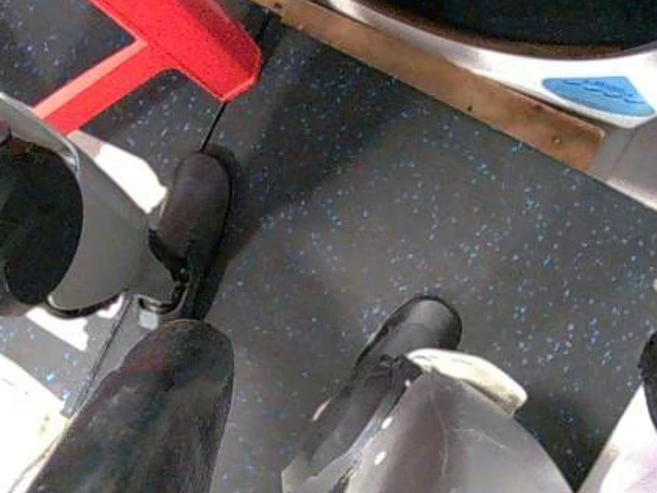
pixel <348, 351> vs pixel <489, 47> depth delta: 8 centimetres.
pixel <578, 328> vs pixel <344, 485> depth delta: 35 centimetres.
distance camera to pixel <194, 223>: 60 centimetres.
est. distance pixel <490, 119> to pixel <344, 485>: 50 centimetres.
